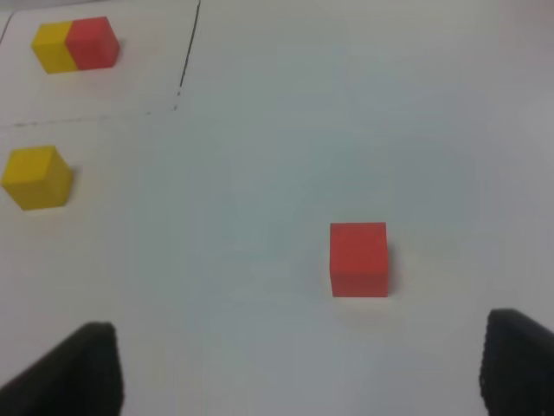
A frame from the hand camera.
Does the hand show up to the right of the red block @ (358,264) in the frame? Answer yes or no. -> no
To widen the gripper's gap from the yellow block @ (37,178), is a move to the left or to the right needed? -> right
With the yellow block @ (37,178) as the fixed target, is the red block @ (358,264) moved down or up in the image? -> up
